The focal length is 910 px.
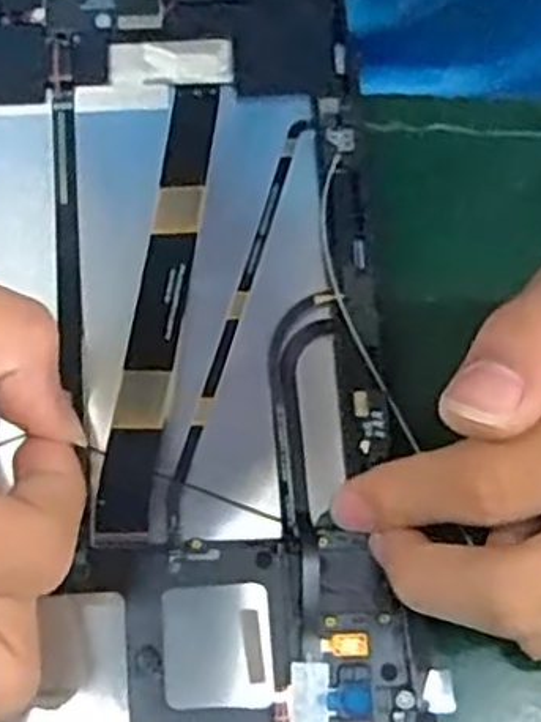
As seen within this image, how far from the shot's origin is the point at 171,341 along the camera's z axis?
0.259m

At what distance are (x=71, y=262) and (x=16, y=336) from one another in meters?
0.063

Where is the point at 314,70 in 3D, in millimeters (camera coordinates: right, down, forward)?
(13, -88, 297)

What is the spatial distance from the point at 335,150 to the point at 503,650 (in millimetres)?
158

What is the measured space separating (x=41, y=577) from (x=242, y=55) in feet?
0.591

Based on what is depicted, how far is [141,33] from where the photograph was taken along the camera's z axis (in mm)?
296

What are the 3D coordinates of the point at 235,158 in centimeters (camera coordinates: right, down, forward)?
(-1.1, -6.0, 28.6)

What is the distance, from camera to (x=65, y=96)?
11.34 inches

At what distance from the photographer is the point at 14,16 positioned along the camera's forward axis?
294 millimetres

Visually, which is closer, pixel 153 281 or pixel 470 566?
pixel 470 566

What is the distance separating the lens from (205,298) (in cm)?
26.9

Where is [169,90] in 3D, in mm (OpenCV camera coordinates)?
(-32, -82, 292)

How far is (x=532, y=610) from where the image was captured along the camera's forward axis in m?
0.190

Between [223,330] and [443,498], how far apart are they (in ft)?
0.287

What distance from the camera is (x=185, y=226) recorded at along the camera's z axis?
278 millimetres

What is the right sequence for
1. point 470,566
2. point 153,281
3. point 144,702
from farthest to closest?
point 153,281 → point 144,702 → point 470,566

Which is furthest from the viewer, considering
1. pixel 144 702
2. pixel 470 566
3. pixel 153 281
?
pixel 153 281

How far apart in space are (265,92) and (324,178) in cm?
3.4

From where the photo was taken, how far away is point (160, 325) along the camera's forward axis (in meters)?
0.261

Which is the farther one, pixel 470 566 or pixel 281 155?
pixel 281 155

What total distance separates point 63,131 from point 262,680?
0.568ft

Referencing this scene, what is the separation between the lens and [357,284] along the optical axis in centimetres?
27.1
